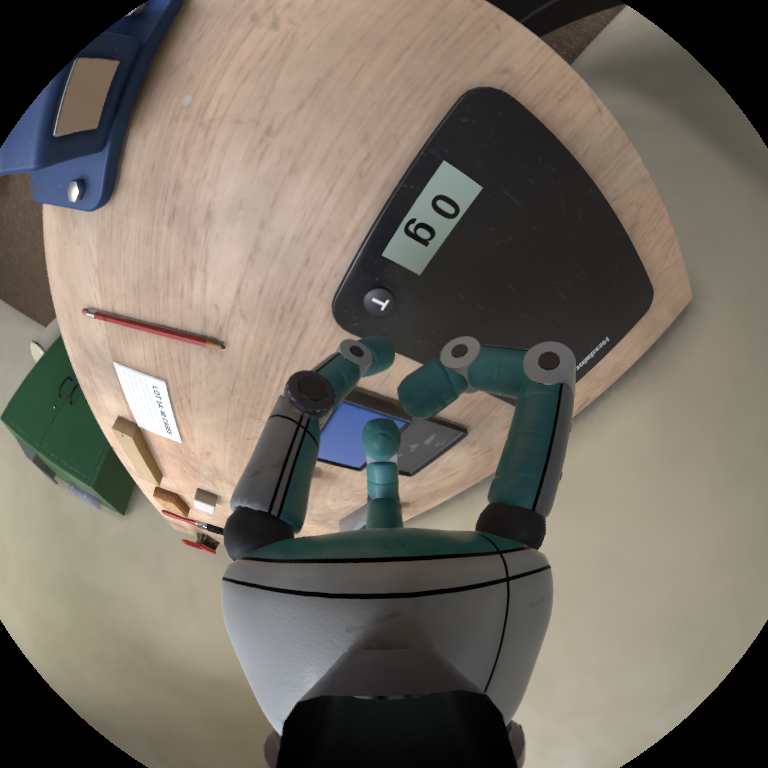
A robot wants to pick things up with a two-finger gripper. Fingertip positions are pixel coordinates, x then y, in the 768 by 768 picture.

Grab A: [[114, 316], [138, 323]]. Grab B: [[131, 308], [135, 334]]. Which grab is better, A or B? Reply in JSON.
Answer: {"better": "B", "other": "too_narrow"}

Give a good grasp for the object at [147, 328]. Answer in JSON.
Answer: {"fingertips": [[140, 310], [145, 336]]}

